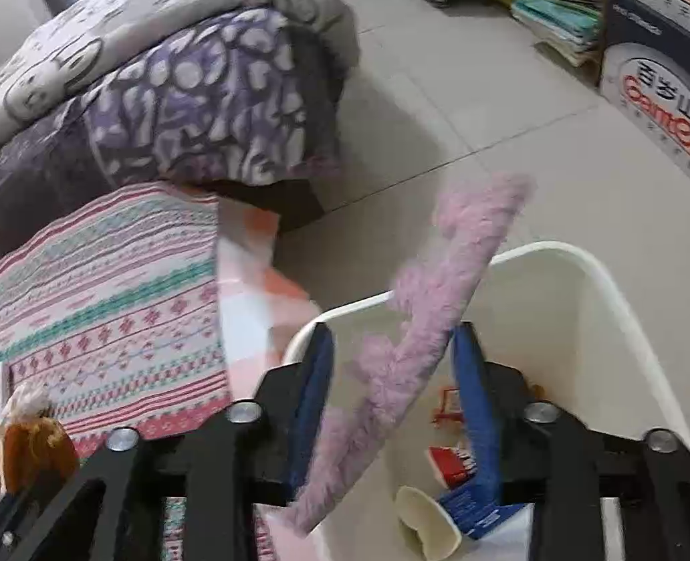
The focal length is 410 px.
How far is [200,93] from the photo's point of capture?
41.4cm

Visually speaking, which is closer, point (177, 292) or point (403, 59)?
point (177, 292)

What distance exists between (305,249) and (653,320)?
0.54 metres

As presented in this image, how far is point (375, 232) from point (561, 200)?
0.30m

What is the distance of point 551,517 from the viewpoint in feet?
0.17

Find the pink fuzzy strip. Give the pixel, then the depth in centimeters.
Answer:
(436, 293), 12.3 centimeters

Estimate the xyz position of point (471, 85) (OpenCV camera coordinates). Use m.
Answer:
(0.257, -0.404, 0.762)

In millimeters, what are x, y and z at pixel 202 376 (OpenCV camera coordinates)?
(-104, 71, 283)

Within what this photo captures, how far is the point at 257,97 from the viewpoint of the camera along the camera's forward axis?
1.368 ft

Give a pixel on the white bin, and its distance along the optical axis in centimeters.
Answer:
[596, 355], 26.6 centimeters

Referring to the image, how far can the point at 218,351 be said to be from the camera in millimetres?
290

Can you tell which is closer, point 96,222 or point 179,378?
point 179,378

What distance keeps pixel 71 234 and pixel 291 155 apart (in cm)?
29.6

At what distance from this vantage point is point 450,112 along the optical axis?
73.5cm

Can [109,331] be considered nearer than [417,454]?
Yes

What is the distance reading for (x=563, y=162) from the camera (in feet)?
1.99

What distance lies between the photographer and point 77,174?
17.42 inches

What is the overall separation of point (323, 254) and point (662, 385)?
1.721 ft

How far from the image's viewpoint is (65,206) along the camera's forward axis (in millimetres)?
457
